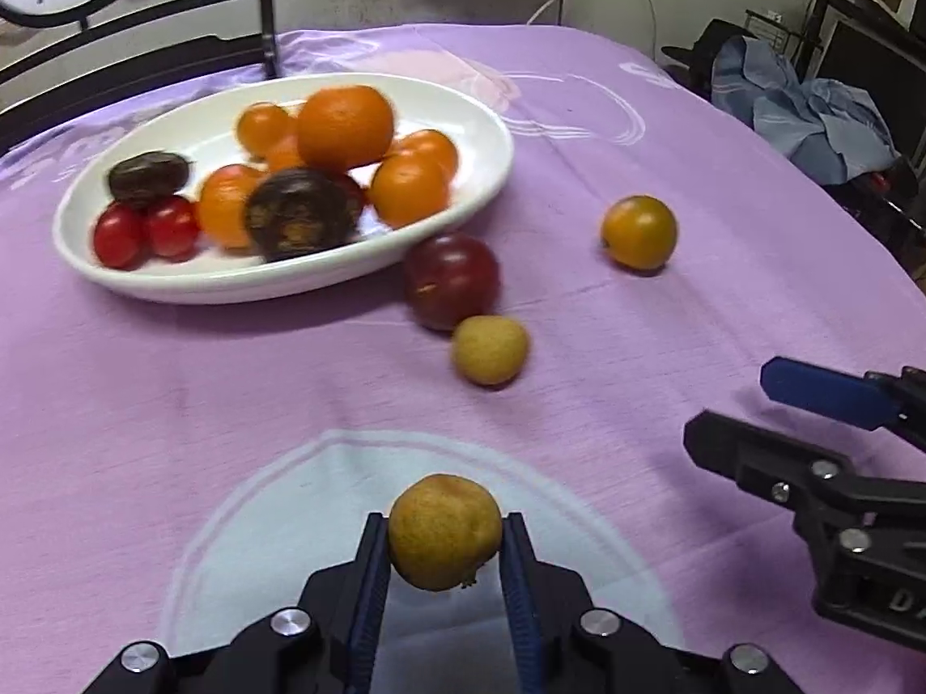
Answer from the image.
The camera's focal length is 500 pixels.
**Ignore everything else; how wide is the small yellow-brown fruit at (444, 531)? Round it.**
1 inch.

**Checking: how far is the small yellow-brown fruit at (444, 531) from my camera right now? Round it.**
4 inches.

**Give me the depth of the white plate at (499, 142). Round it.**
9 inches.

